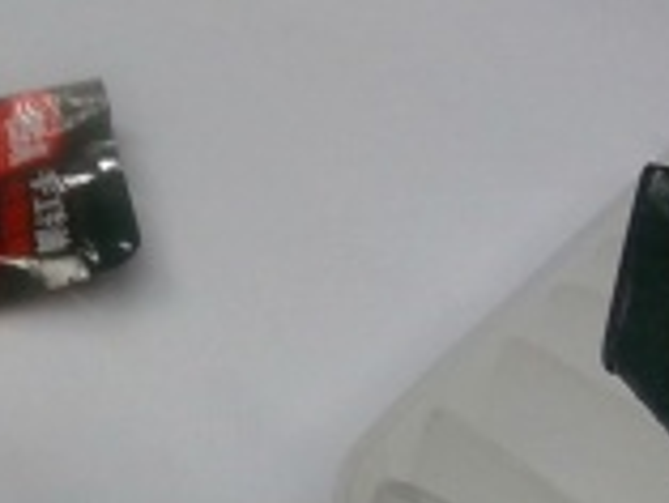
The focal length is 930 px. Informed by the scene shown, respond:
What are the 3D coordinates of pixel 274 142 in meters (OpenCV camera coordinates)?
(-0.025, -0.044, 0.379)

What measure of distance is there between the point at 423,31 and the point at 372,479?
0.294 m

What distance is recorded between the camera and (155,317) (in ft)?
0.994

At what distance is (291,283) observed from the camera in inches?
12.67

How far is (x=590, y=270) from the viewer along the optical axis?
0.879 ft

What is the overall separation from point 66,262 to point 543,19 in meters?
0.288

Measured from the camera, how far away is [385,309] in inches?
12.54

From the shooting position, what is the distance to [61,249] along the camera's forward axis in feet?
0.970

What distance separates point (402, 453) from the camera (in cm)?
21.7

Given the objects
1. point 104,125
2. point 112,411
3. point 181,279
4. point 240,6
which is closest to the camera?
point 112,411

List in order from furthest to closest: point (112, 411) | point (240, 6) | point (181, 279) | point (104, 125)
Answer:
1. point (240, 6)
2. point (104, 125)
3. point (181, 279)
4. point (112, 411)

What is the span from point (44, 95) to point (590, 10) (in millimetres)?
280

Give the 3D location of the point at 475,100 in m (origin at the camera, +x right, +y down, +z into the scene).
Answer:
(0.059, -0.066, 0.418)

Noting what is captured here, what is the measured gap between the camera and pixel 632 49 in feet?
1.520

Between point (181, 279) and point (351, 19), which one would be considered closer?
point (181, 279)

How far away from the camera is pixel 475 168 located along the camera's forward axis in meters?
0.381

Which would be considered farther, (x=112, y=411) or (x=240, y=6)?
(x=240, y=6)

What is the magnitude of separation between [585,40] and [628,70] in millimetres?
28

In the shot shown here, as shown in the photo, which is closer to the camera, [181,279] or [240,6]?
[181,279]

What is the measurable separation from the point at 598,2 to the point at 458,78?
0.113m

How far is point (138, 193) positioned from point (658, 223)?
0.909 ft

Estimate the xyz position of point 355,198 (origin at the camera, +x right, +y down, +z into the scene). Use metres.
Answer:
(0.007, -0.020, 0.359)

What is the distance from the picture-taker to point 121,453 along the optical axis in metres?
0.263
